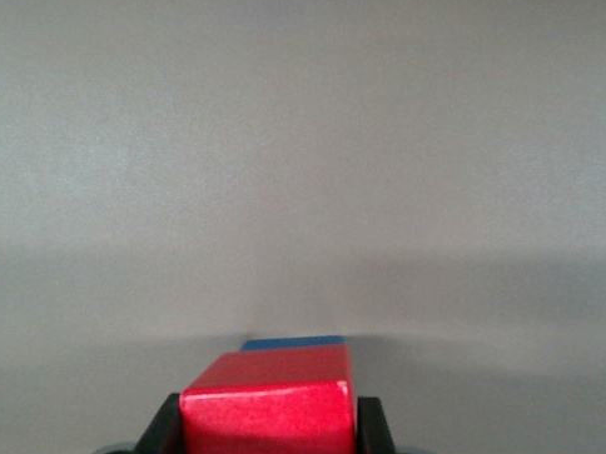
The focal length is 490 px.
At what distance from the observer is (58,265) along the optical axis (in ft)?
0.776

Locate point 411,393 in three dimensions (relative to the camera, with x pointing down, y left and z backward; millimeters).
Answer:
(80, -52, -228)

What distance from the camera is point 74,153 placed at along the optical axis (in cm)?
23.4

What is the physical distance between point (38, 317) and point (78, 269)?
0.105 ft

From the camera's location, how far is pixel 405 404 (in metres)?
0.228

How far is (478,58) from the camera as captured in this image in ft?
0.727

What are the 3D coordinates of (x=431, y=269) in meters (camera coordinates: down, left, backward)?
(0.020, -0.060, -0.226)

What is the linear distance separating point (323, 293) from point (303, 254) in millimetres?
21

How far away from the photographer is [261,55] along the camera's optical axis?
228 millimetres

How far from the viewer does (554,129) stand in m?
0.221

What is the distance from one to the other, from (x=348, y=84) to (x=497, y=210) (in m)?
0.090

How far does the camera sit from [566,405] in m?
0.223

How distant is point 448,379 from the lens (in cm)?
22.6

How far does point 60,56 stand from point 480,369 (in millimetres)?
249
